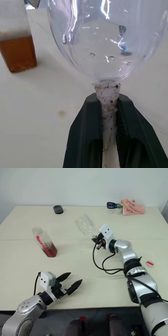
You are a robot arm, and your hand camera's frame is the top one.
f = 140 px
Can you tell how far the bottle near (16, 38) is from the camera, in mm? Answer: 244
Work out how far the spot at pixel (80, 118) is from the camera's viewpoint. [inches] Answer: 2.7
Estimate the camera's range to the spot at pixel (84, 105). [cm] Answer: 7.4
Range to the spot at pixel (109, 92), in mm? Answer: 74
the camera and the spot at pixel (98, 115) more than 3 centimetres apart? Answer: yes
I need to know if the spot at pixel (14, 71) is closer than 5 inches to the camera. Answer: no
